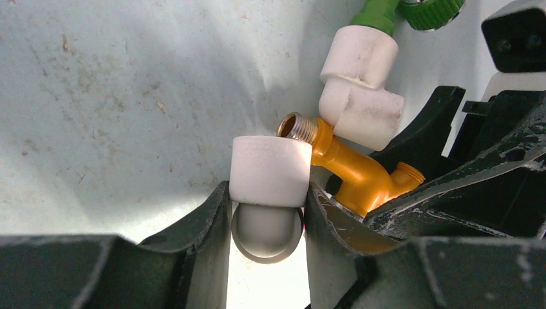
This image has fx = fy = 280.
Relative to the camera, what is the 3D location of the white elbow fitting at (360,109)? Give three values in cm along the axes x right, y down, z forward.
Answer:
(4.5, -2.4, 14.4)
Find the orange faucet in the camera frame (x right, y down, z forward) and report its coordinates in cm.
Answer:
(5.9, 2.0, 17.0)
